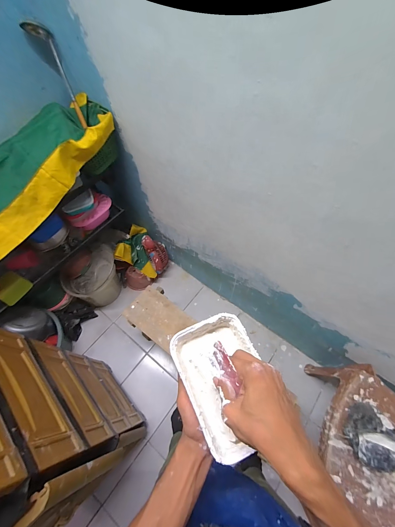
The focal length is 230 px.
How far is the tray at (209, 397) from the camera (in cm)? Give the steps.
Edges: (200, 321), (254, 453)
Physical span ≈ 21.1 cm
Apparent span = √((254 - 200)² + (453 - 321)²) = 143 px
Distance = focal length × physical span / apparent span = 230 × 21.1 / 143 = 33.9 cm
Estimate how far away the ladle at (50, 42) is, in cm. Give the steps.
Edges: (21, 22), (87, 127)
Physical span ≈ 45.4 cm
Apparent span = √((87 - 21)² + (127 - 22)²) = 124 px
Distance = focal length × physical span / apparent span = 230 × 45.4 / 124 = 84.2 cm
